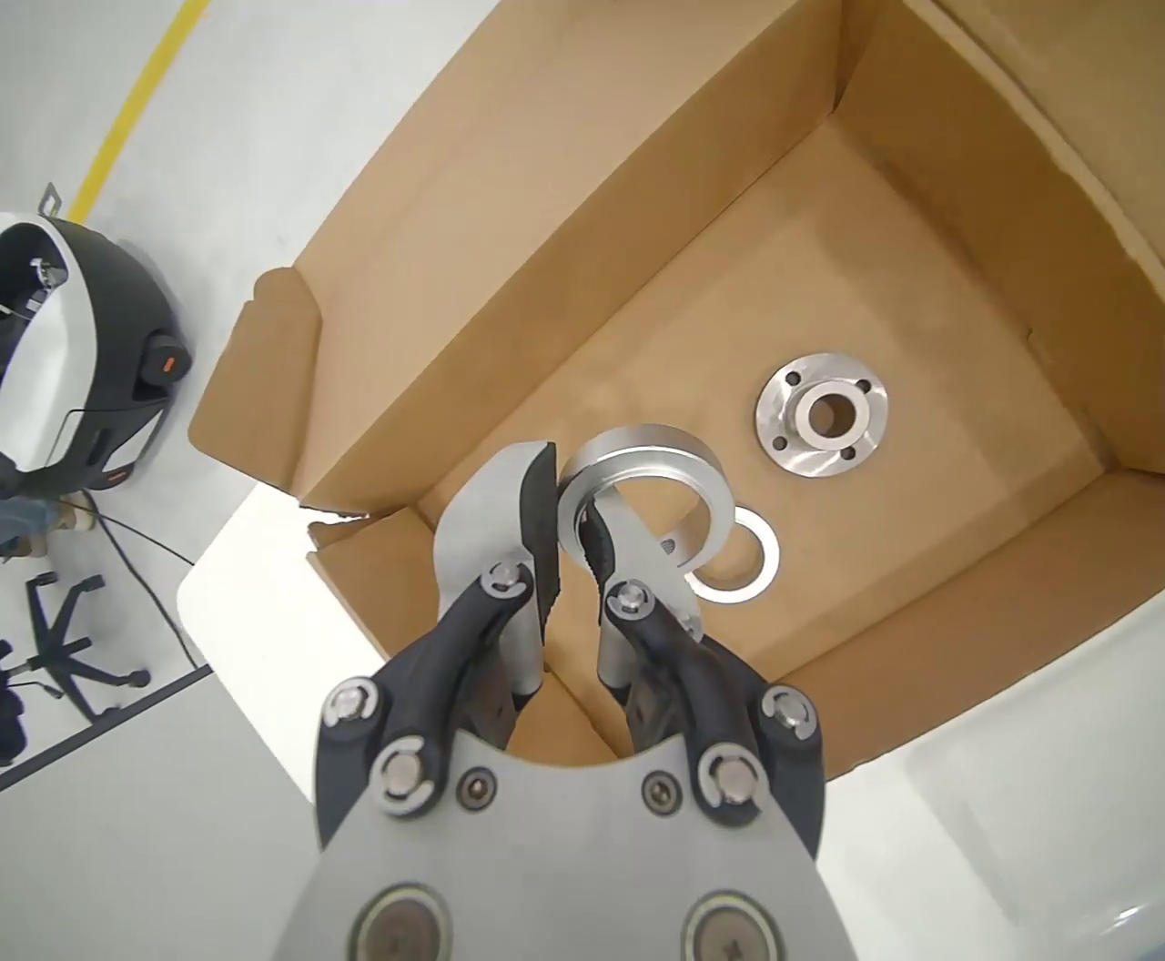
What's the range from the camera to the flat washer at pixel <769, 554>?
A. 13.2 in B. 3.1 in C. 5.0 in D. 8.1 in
D

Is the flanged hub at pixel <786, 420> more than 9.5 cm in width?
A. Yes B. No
B

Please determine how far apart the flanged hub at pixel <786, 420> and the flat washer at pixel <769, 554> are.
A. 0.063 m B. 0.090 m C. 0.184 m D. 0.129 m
A

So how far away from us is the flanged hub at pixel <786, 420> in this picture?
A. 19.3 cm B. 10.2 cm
A

